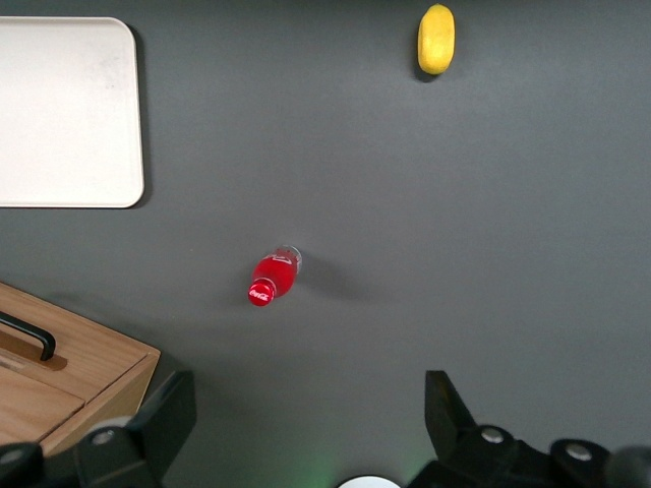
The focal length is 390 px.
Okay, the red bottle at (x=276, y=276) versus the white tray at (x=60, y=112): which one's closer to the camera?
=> red bottle
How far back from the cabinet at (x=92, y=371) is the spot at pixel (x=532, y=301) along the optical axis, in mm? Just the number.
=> 97
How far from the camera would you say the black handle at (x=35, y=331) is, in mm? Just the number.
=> 508
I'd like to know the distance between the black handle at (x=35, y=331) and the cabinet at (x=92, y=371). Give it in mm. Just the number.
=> 88
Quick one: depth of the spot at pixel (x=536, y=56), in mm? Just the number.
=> 556
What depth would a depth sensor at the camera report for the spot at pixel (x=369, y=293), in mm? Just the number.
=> 616
